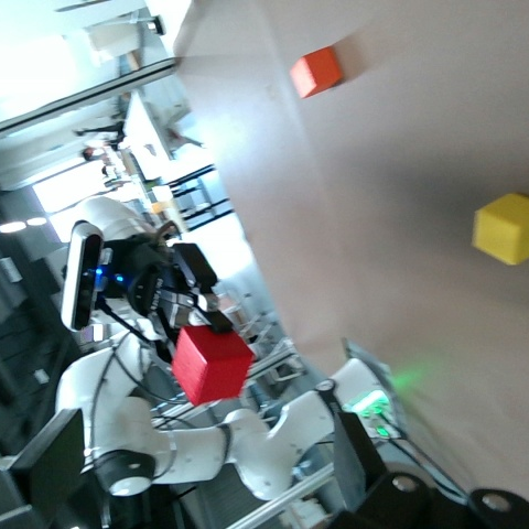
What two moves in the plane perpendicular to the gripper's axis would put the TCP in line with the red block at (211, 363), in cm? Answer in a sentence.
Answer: To line the gripper up with the red block at (211, 363) in its own frame, it should move 1.5 centimeters left and 5.5 centimeters down.
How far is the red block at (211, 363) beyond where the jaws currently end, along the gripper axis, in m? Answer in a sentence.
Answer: Measured along the approach axis, the fingertips are short of the red block at (211, 363) by 0.223 meters.
